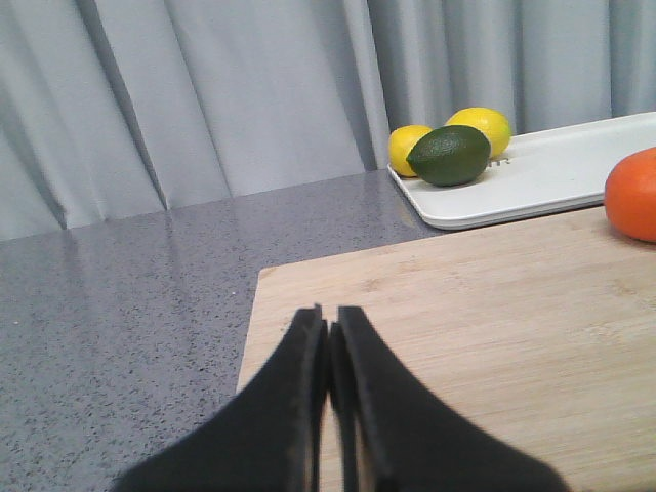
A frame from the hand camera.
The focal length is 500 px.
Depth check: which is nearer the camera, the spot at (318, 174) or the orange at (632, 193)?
The orange at (632, 193).

